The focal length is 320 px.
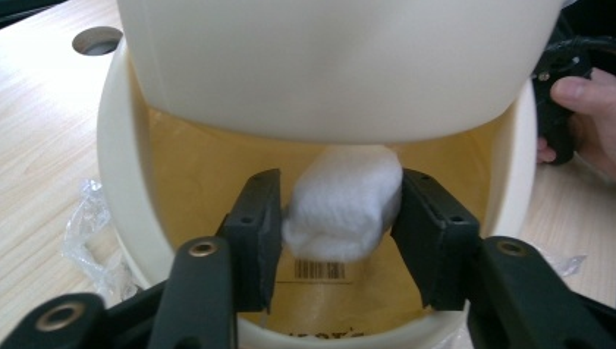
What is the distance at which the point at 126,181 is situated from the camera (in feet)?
0.231

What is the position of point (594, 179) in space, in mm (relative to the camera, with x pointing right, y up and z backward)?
(264, -5, -291)

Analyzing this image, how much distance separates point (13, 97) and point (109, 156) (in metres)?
0.308

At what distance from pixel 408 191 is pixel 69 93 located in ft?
1.076

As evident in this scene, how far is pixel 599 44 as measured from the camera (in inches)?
7.45

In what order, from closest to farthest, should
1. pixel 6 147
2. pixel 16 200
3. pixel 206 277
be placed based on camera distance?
pixel 206 277 → pixel 16 200 → pixel 6 147

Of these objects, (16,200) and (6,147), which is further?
(6,147)

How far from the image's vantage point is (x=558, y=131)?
0.256m

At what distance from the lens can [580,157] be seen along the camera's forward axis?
304 mm

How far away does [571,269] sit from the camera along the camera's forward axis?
0.238 metres

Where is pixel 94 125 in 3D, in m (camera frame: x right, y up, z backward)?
(-0.185, 0.043, -0.274)

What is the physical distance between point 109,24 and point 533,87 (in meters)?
0.412

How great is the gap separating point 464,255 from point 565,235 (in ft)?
0.831

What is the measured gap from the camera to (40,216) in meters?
0.228

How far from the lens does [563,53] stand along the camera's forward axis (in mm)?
199

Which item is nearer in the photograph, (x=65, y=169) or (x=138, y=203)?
(x=138, y=203)

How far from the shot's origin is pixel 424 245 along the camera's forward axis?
0.081 m
